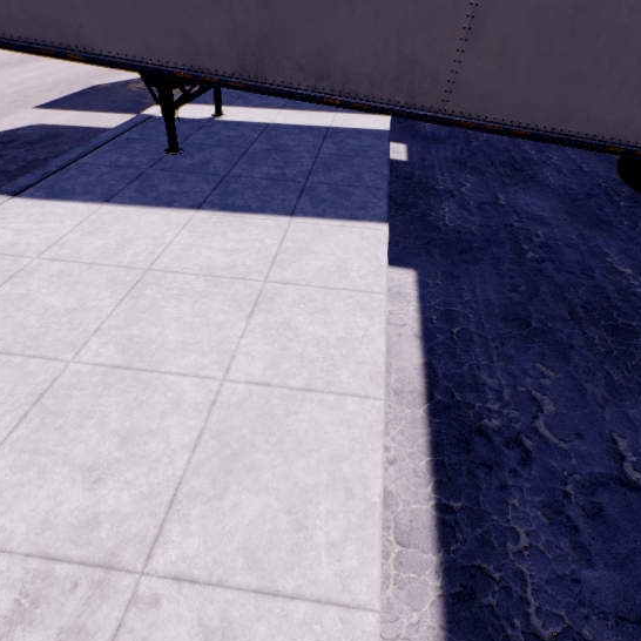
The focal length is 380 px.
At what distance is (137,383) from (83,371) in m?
0.47

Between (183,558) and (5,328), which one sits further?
(5,328)

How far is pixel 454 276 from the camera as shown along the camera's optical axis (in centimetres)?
489

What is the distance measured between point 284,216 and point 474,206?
12.0ft

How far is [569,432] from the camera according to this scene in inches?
131

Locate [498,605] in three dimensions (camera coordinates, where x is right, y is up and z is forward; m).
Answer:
(1.12, -1.78, 2.42)

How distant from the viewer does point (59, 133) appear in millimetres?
7768

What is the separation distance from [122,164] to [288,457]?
5.65m

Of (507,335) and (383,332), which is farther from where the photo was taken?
(507,335)

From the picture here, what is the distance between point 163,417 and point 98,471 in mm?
475

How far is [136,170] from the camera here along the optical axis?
5813mm

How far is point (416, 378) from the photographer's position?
3.64 metres

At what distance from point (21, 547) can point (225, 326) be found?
6.10 ft

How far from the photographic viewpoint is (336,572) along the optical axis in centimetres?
207

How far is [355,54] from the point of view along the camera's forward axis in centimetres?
486

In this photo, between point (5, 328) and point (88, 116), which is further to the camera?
point (88, 116)

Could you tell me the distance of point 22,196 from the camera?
5.12m

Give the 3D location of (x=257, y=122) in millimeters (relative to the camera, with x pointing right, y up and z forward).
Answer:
(-1311, 4172, 7727)

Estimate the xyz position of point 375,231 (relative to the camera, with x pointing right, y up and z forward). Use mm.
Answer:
(685, 1112, 4596)

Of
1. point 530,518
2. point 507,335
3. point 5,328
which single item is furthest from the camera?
point 507,335

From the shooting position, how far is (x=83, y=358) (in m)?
3.11

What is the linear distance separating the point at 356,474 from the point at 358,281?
201cm

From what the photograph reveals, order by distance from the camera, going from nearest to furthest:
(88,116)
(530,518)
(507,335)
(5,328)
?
(530,518)
(5,328)
(507,335)
(88,116)
